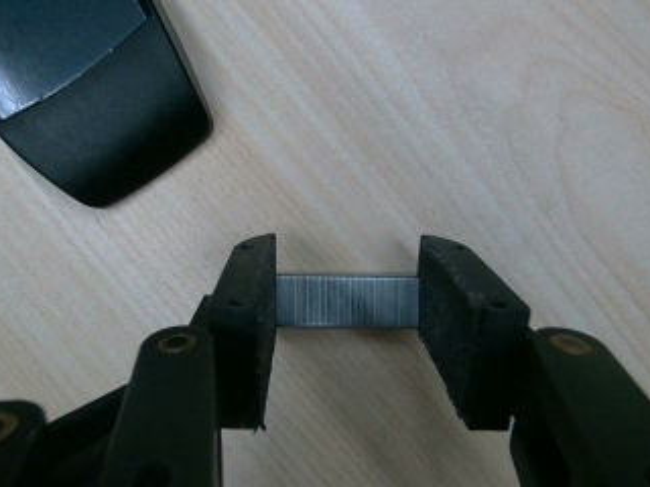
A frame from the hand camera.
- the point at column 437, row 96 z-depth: 0.114 m
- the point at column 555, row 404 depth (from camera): 0.057 m
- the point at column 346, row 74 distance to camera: 0.114 m
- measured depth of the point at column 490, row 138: 0.114 m
